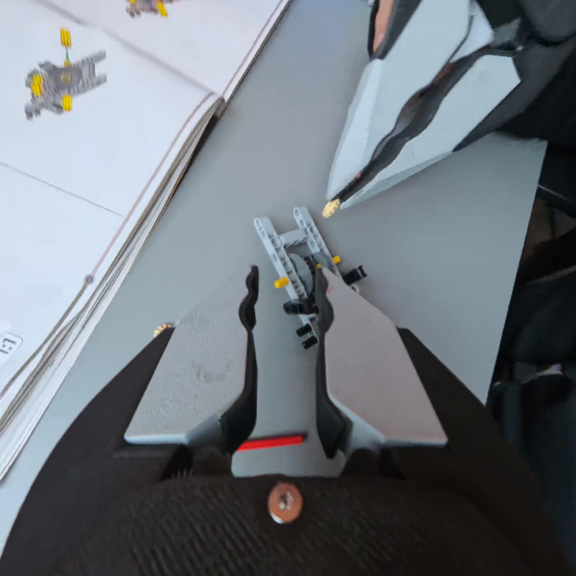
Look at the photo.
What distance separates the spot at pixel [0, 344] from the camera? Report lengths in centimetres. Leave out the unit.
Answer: 14.6
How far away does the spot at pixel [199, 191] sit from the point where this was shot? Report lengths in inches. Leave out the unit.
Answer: 8.0
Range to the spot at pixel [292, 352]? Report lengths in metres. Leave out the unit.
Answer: 0.187
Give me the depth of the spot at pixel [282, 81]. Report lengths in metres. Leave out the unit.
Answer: 0.252
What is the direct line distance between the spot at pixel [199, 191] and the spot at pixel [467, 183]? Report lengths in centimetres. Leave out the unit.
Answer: 23.5
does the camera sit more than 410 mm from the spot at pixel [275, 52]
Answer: no
